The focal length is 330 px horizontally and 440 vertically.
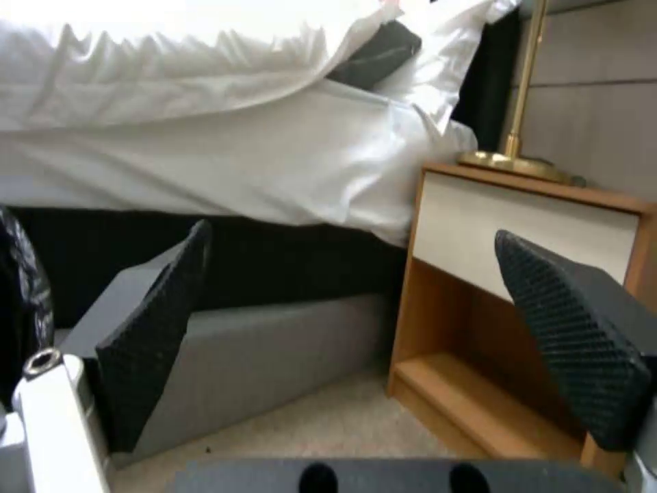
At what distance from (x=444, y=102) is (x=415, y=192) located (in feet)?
0.584

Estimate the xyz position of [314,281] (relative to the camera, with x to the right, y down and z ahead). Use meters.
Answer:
(-0.029, 0.053, 0.664)

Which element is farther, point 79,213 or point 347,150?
point 347,150

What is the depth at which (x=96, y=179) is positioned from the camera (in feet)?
1.384

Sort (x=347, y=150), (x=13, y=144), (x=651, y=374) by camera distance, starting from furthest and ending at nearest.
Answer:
(x=347, y=150) > (x=13, y=144) > (x=651, y=374)

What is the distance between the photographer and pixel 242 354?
59.4 centimetres

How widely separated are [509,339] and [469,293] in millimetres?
125

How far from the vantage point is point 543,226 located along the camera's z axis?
0.505m

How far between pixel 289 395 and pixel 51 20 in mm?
581

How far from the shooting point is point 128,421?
81 millimetres

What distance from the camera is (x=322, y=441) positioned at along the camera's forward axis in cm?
61.9

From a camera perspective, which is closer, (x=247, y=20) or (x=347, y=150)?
(x=247, y=20)

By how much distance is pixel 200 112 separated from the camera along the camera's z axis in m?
0.454

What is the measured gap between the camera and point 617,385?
7.2cm

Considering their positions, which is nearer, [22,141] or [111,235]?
[22,141]

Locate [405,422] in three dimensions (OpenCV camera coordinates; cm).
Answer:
(16.2, 27.9, 69.7)

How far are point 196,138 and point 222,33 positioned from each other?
11.4 cm

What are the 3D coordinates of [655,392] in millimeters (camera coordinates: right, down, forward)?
(69, 23, 69)

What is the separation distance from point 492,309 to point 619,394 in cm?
87.6

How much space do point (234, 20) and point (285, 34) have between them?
0.078 meters

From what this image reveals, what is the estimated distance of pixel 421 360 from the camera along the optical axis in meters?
0.798

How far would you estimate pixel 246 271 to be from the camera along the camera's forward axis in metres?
0.574

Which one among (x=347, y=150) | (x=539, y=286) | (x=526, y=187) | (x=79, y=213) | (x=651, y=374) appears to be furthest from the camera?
(x=347, y=150)
